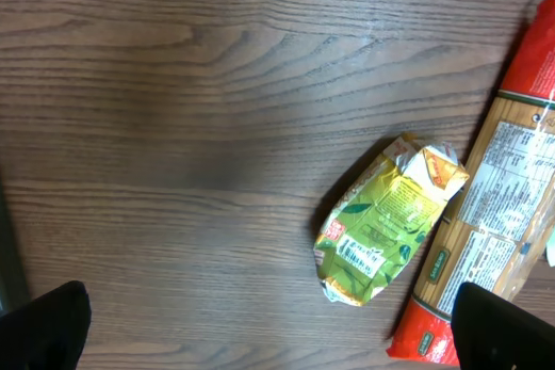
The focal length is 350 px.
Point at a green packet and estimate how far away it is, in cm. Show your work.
Pixel: (386, 213)
Edges: (349, 189), (418, 245)
Span in pixels = √((418 − 349)² + (245 − 189)²) = 89 px
Real span ≈ 6.3 cm
Distance from the camera = focal length × real span / span in pixels = 350 × 6.3 / 89 = 24.8 cm
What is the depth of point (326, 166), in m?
0.279
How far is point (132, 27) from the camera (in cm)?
24.5
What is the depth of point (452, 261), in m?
0.278
